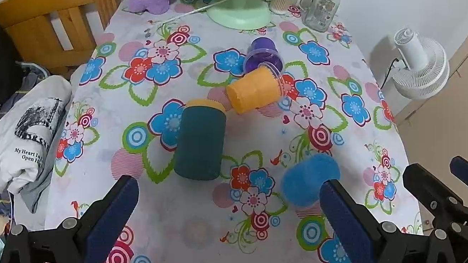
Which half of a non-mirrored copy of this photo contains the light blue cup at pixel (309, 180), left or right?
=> Right
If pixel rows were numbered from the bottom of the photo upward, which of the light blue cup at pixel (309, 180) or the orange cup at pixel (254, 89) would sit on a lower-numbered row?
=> The light blue cup
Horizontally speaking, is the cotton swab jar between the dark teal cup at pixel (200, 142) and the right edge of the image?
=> Yes
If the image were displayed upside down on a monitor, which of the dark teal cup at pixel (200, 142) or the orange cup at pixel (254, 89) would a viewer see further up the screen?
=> The dark teal cup
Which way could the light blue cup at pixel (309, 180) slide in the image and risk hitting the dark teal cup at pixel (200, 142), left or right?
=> Left
